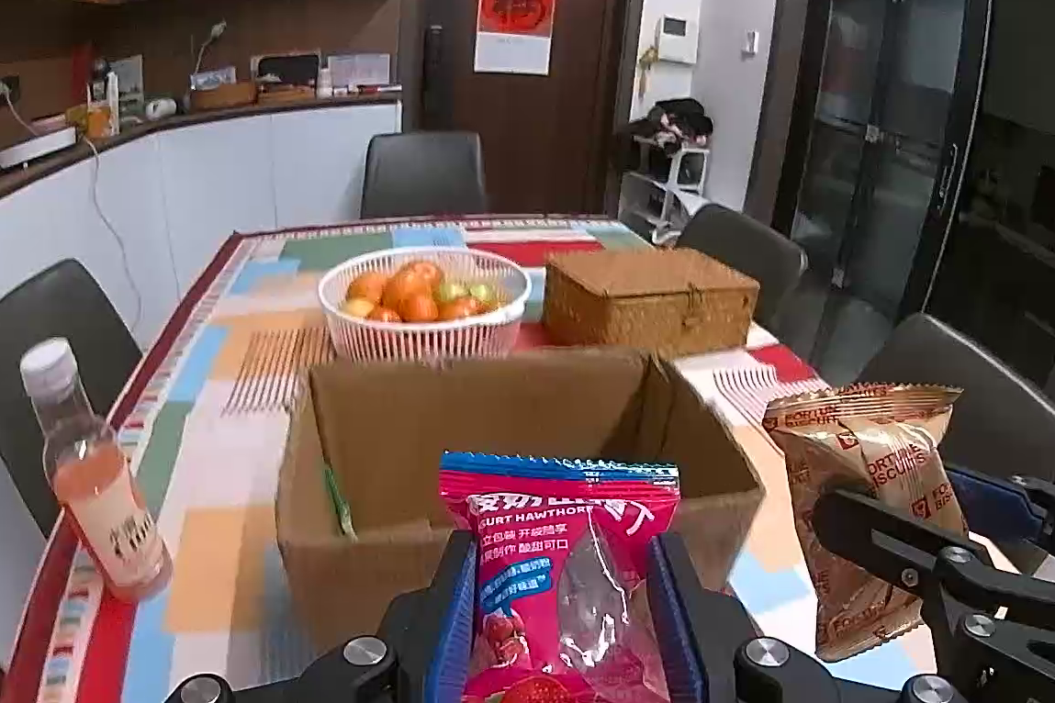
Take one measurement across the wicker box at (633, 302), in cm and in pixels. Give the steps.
Physical span ≈ 27.9 cm
Edge pixels: (544, 302), (755, 302)
Span in the image = 755 - 544 = 211 px
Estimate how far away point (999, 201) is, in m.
2.469
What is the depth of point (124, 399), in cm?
51.2
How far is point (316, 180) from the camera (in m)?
1.733
